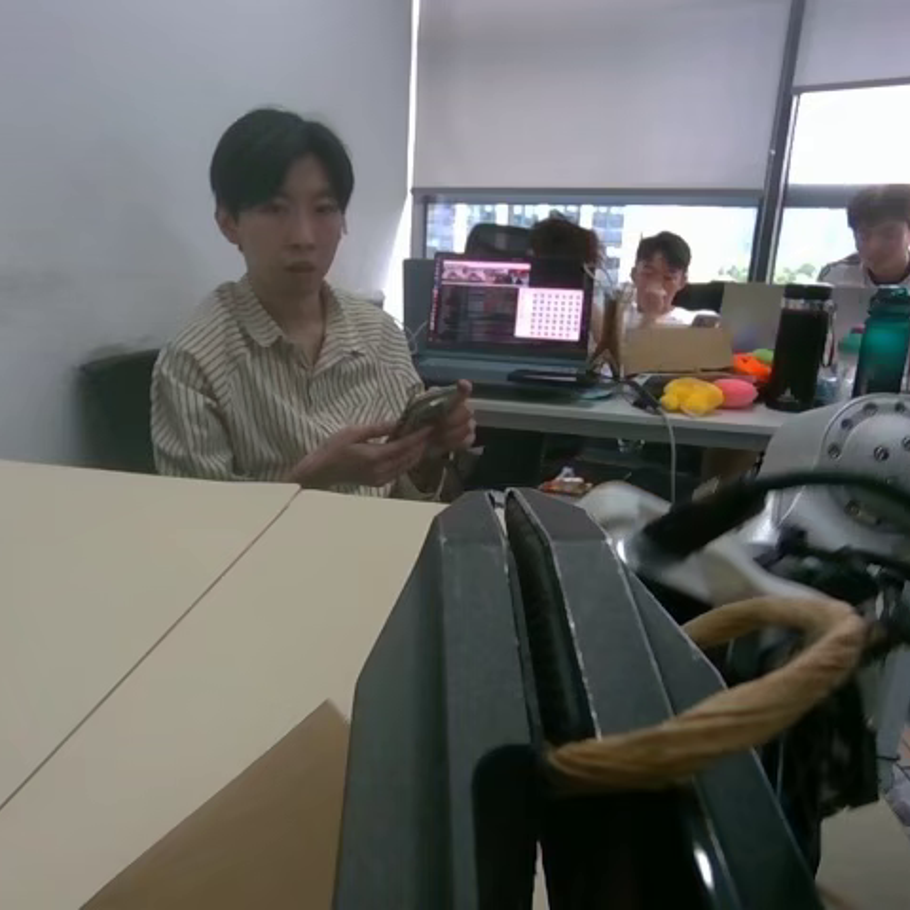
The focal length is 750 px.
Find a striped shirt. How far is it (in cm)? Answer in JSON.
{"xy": [239, 399], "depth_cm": 102.0}
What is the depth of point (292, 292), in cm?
100.6
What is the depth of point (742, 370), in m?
1.34
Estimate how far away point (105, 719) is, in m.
0.43
